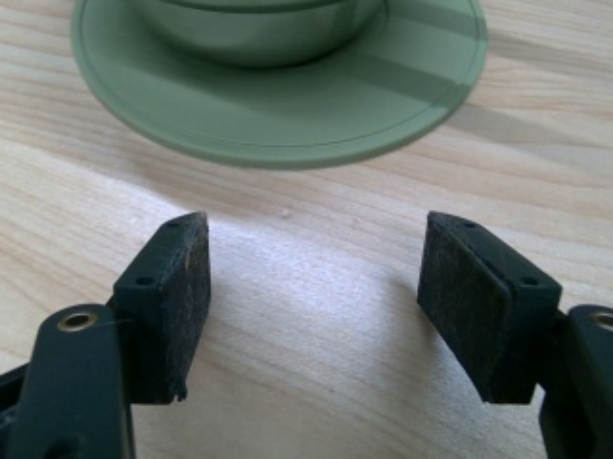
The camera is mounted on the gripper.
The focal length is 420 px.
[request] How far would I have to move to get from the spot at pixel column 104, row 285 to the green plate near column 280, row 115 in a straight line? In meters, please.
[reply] approx. 0.074 m
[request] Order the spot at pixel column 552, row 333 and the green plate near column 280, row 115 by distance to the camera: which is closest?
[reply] the spot at pixel column 552, row 333
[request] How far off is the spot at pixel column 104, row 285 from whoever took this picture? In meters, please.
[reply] approx. 0.106 m
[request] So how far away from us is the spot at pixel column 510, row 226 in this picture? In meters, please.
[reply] approx. 0.125 m
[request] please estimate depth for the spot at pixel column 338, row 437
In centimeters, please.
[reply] approx. 9.3 cm
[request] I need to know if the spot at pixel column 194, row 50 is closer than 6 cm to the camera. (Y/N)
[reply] N
